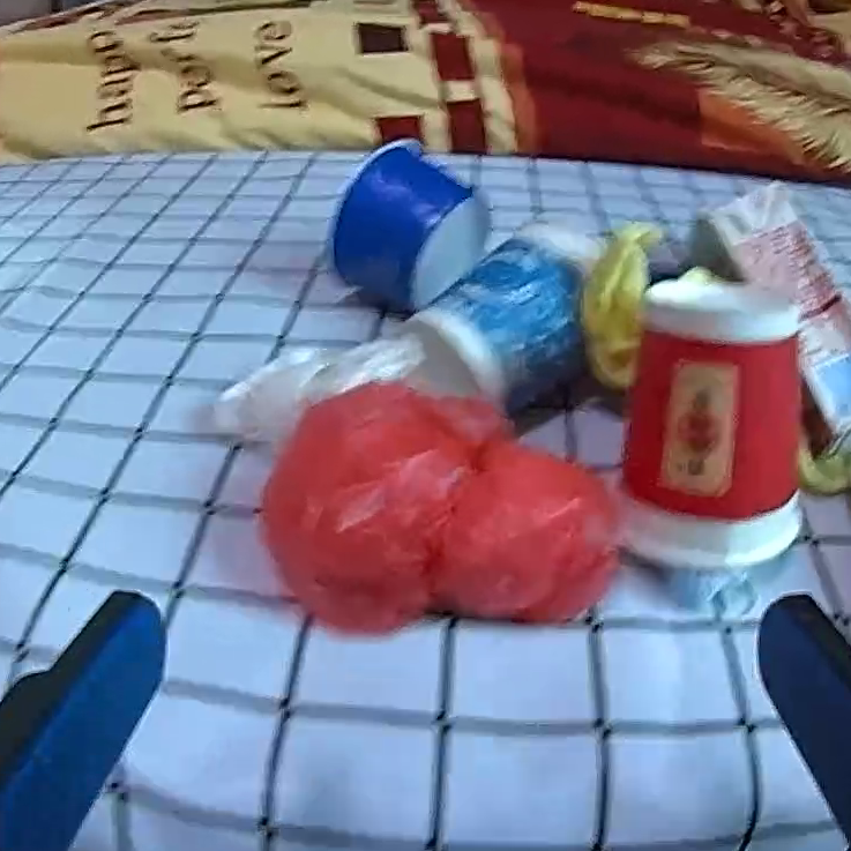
What distance is the red paper cup at x=715, y=404 from the camera at? [centimeters] No need to be exact.
20 cm

How much jaw opening does the red plastic bag at x=401, y=504 require? [centimeters] No need to be exact.
6 cm

I need the length of the red plastic bag at x=401, y=504. [centimeters] No need to be exact.
10 cm

